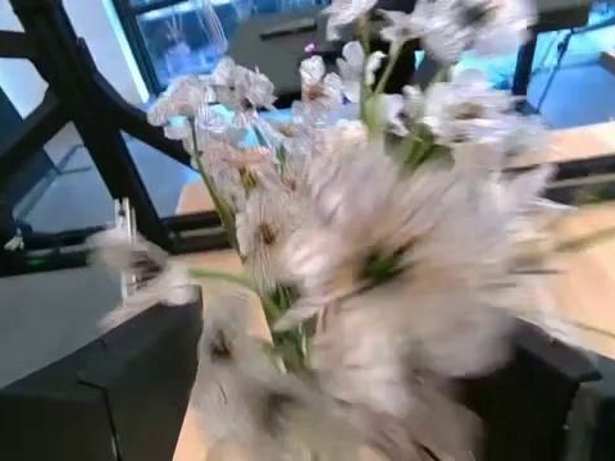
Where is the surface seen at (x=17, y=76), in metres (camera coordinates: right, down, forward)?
(-1.826, -0.972, 2.473)

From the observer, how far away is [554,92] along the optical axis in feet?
8.051

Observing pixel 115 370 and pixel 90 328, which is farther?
pixel 90 328

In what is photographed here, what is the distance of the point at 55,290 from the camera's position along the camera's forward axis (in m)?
1.839

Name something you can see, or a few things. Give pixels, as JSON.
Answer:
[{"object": "blooms", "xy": [373, 243]}]

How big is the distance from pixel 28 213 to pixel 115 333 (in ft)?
9.094

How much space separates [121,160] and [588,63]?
3100 millimetres

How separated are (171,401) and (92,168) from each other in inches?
115.30

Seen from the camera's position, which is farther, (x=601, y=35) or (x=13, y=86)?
(x=601, y=35)

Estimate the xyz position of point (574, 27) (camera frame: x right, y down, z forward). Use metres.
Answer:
(0.476, -0.363, 0.774)

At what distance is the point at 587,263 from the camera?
1.576ft

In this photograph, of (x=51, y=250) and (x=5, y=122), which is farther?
(x=5, y=122)

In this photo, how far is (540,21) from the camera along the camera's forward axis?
0.760m

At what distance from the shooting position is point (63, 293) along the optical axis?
5.938 ft

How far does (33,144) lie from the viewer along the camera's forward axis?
576 mm

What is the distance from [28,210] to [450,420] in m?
2.831

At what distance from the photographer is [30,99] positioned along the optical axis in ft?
8.442

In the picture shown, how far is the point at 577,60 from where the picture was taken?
2.727 meters
